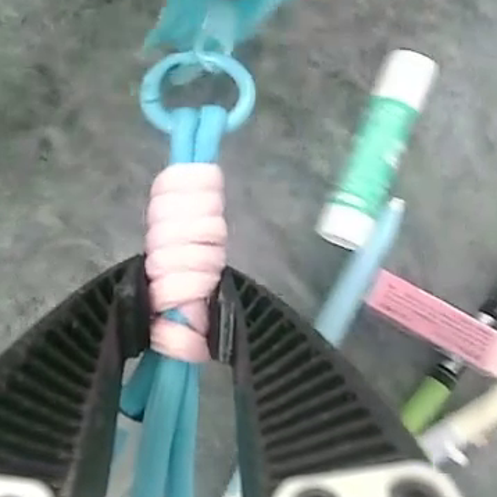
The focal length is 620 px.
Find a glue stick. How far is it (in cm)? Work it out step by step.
Location: (360, 195)
Opposite edges: (338, 245), (418, 52)
Size in pixels = √((418 − 338)² + (245 − 52)²) = 209 px
Physical size ≈ 8.4 cm
Distance from the camera = focal length × physical size ÷ size in pixels = 620 × 8.4 ÷ 209 = 24.9 cm
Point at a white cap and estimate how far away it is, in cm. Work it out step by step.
Location: (407, 77)
Opposite edges: (398, 101), (415, 52)
Size in pixels = √((415 − 398)² + (101 − 52)²) = 52 px
Physical size ≈ 2.2 cm
Distance from the camera = focal length × physical size ÷ size in pixels = 620 × 2.2 ÷ 52 = 26.2 cm
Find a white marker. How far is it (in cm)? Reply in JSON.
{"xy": [471, 424], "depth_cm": 24.8}
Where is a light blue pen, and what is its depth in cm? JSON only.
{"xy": [357, 278], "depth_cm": 24.4}
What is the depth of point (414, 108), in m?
0.248
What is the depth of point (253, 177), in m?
0.248
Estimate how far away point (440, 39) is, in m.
0.274
